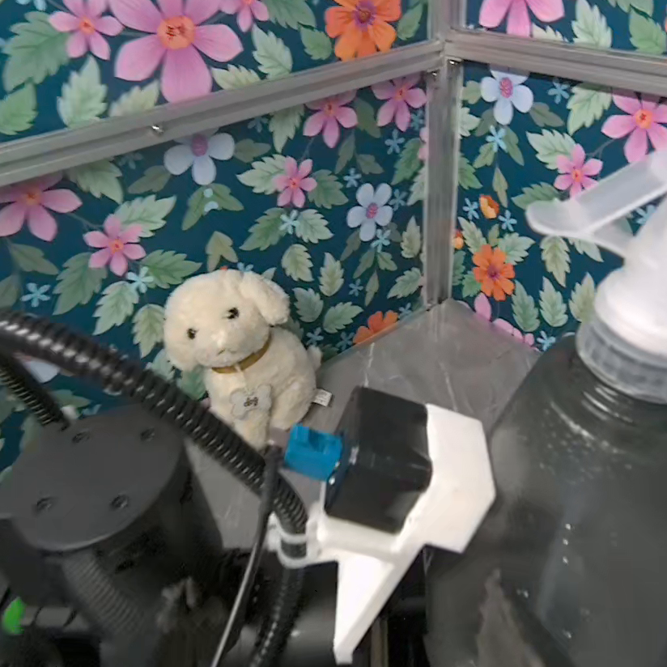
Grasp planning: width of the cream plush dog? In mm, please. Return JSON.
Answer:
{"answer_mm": 136}
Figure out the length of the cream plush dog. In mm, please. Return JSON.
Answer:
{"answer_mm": 226}
